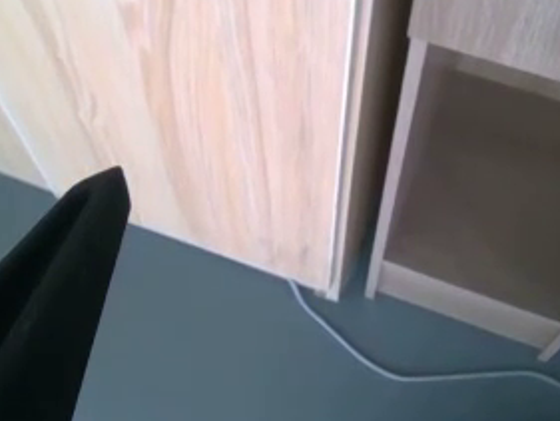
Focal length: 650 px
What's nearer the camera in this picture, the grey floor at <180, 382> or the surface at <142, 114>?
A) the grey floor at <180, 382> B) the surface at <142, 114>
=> B
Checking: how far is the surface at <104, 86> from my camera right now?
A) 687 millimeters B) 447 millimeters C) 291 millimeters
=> A
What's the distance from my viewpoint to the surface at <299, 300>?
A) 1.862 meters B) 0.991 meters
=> B
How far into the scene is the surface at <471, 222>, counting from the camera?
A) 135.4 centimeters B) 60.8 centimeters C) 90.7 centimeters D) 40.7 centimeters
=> C
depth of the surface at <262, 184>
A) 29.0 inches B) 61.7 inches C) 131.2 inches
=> A
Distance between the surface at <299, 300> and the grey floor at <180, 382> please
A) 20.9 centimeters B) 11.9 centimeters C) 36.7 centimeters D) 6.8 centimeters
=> A
